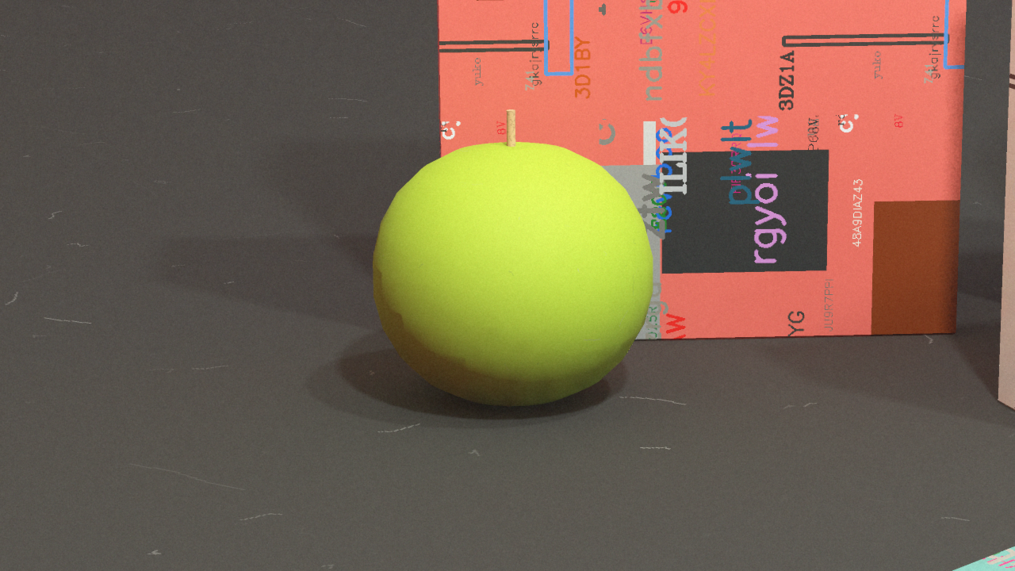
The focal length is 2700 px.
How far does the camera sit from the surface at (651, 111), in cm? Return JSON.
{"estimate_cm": 82}
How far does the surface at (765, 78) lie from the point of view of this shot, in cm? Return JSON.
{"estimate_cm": 82}
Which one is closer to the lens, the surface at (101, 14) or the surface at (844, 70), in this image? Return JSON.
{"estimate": "surface at (844, 70)"}
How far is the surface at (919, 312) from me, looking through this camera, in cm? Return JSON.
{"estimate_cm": 84}
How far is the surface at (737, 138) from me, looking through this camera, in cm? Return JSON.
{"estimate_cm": 82}
